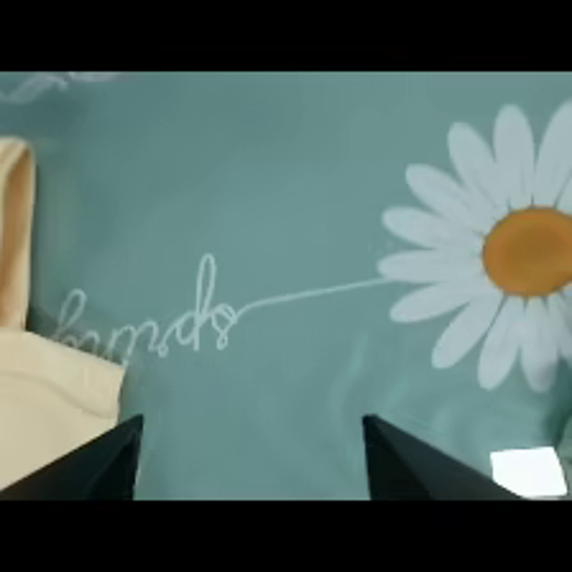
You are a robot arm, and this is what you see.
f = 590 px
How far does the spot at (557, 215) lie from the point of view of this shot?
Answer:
From the lens, the spot at (557, 215) is about 24.1 centimeters away.
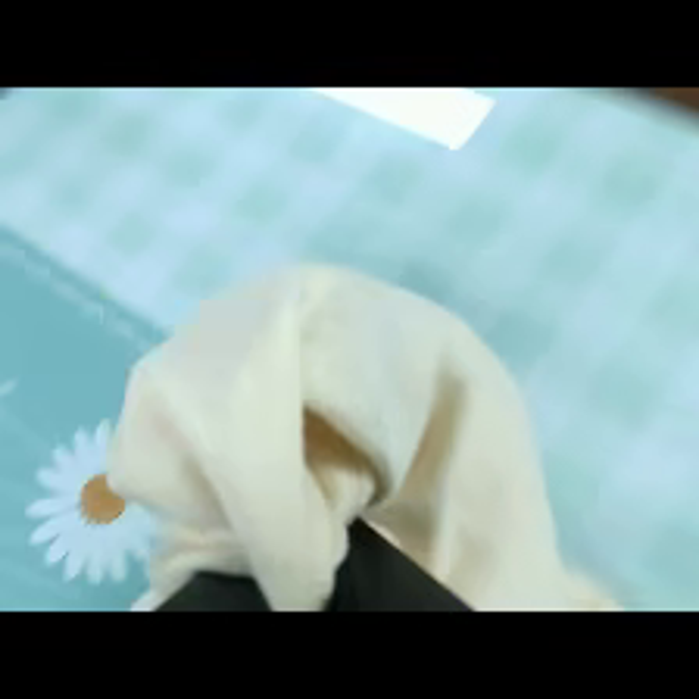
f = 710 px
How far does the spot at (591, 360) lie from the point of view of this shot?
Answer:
From the lens, the spot at (591, 360) is about 48.6 centimeters away.
